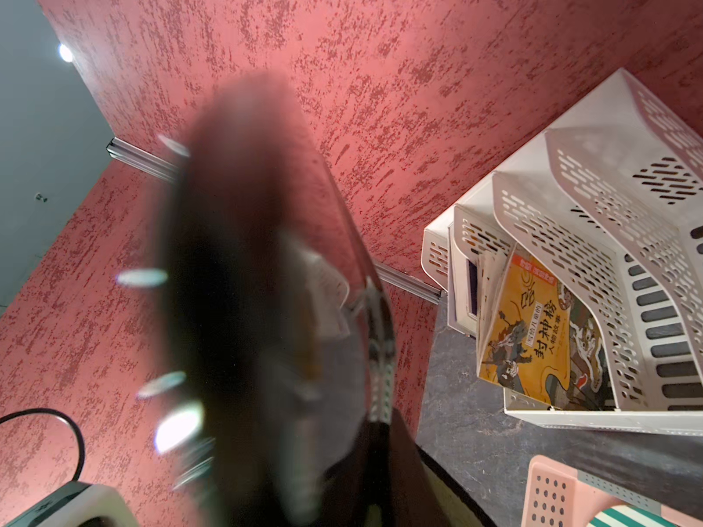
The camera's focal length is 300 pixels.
(1) Where along the depth axis is the point at (673, 398), counting from the camera, in cm? Tell me briefly.
Solution: About 36.2 centimeters.
(2) Where along the depth axis is the point at (492, 285), counting from the camera, in cm? Tell me briefly.
Solution: About 39.9 centimeters.
(3) Where along the depth axis is the point at (625, 362), counting from the camera, in cm? Tell me briefly.
Solution: About 38.3 centimeters.
(4) Where along the depth axis is the point at (333, 81), counting from the camera, in cm? Tell me briefly.
Solution: About 39.0 centimeters.
(5) Where along the depth axis is the point at (504, 326), counting from the camera, in cm? Tell me briefly.
Solution: About 37.7 centimeters.
